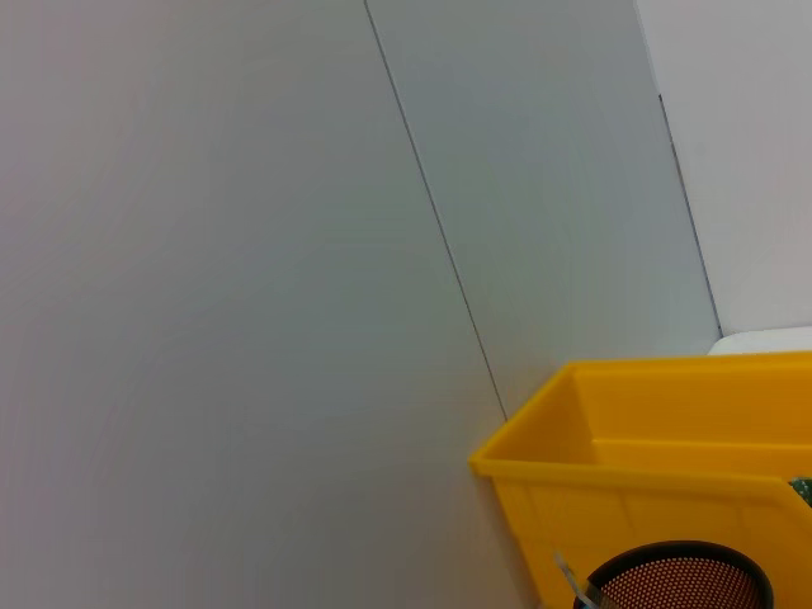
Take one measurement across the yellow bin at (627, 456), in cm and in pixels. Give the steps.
Actual size ≈ 16.7 cm
Opposite edges: (492, 481), (787, 481)
Apparent size = 787 - 492 = 295 px
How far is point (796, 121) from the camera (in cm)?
70.9
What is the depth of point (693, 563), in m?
0.35
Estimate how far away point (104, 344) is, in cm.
30.6
